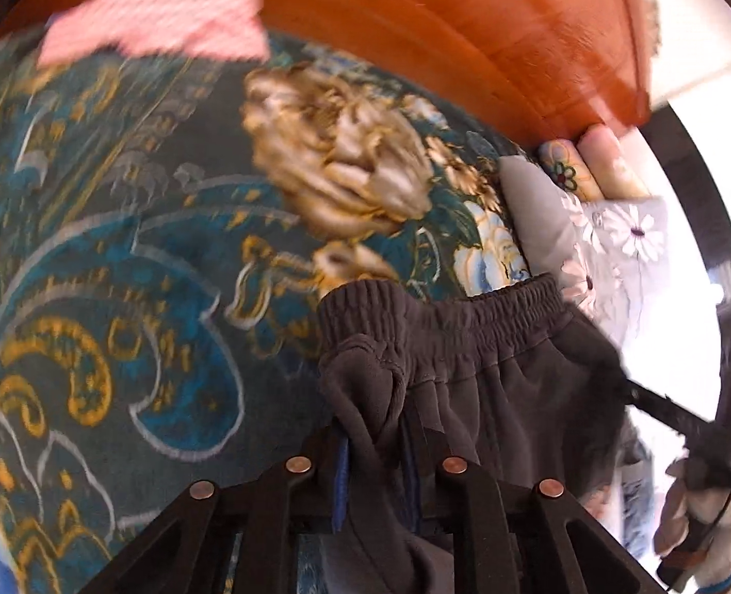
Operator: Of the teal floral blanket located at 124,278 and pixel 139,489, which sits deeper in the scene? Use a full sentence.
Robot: Of the teal floral blanket located at 124,278 and pixel 139,489, the more remote from the camera is the teal floral blanket located at 124,278.
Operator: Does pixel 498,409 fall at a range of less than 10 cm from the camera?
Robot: no
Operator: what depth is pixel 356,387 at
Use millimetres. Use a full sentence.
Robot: From where the picture was taken, pixel 356,387 is about 111 mm away.
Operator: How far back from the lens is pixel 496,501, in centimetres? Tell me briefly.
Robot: Pixel 496,501 appears at a camera distance of 6 cm.
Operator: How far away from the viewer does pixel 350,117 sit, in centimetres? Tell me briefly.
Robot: Along the camera's viewing axis, pixel 350,117 is 26 cm out.
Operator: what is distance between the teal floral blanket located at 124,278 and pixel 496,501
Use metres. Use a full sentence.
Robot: From the teal floral blanket located at 124,278 to pixel 496,501 it is 0.16 m.
